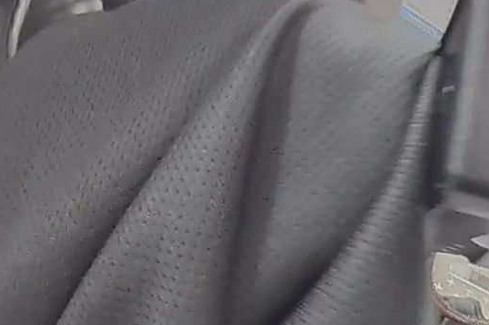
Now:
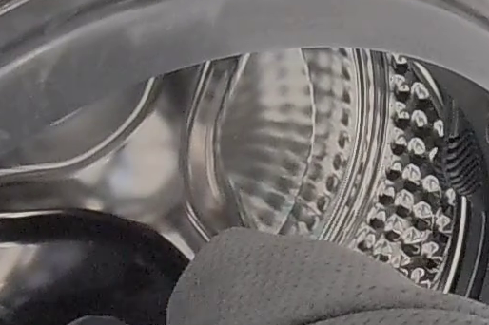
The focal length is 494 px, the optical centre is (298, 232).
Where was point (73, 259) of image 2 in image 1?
out of view
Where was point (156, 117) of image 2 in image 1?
out of view
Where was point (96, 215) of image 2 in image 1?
out of view
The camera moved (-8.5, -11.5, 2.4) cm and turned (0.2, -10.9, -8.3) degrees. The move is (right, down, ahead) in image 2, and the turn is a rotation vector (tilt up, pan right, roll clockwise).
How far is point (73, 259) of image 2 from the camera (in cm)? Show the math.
Match in image 1: out of view, so can't triangulate
Depth by eye: about 41.0 cm
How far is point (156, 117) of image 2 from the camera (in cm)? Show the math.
Match in image 1: out of view, so can't triangulate
Depth by eye: about 37.6 cm
